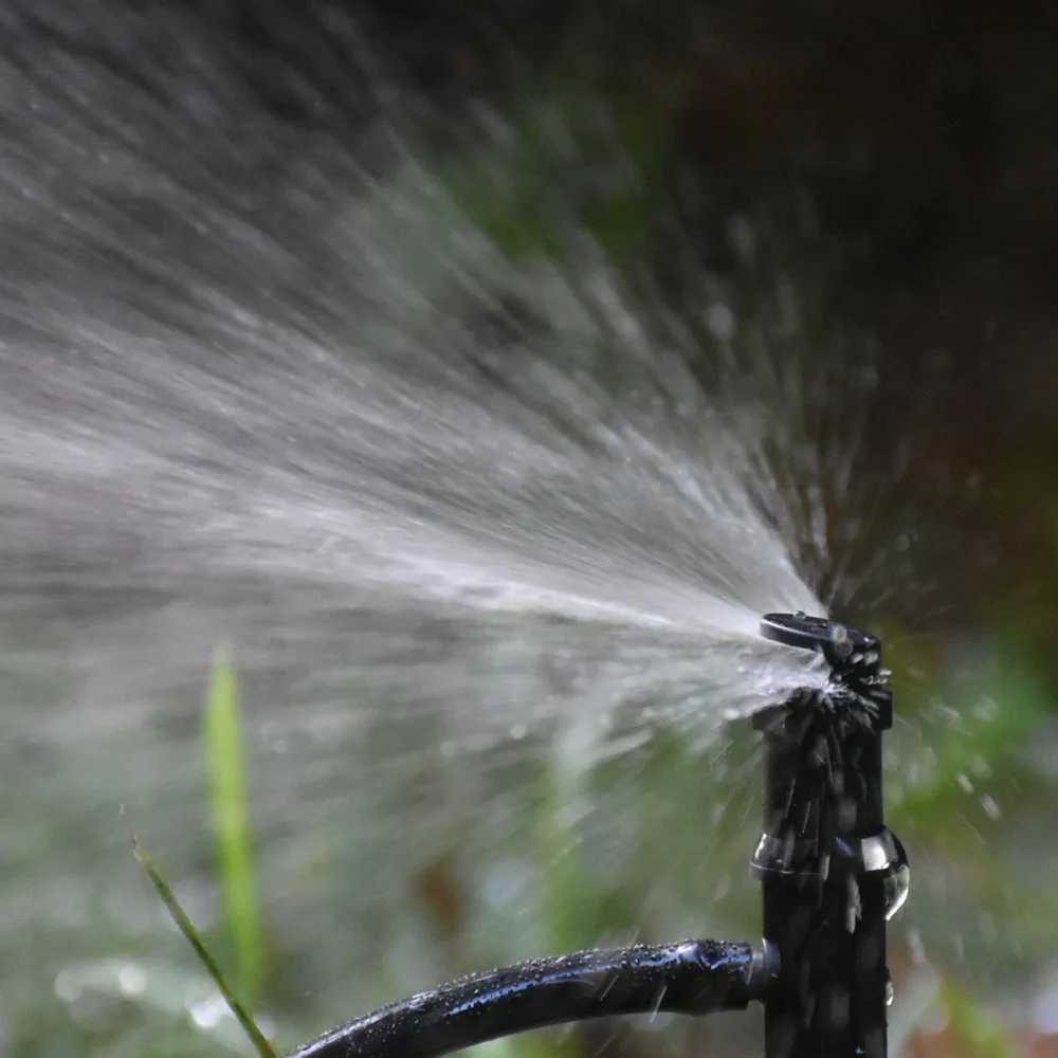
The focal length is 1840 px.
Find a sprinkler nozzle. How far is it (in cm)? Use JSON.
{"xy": [842, 661], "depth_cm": 17.3}
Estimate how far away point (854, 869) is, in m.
0.177
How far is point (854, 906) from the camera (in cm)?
17.9
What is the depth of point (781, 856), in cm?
17.9
